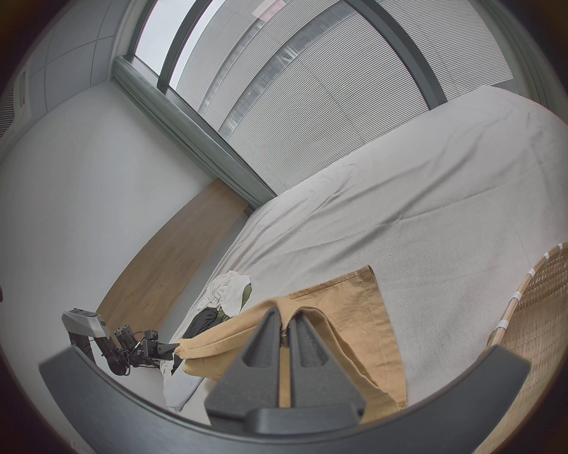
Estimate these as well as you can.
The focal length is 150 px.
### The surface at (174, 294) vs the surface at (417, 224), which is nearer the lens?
The surface at (417, 224) is nearer the lens.

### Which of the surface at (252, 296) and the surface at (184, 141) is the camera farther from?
My answer is the surface at (184, 141).

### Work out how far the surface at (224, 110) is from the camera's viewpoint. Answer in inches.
Maybe 38.9 inches.

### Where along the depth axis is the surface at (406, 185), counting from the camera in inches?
Looks like 12.4 inches.

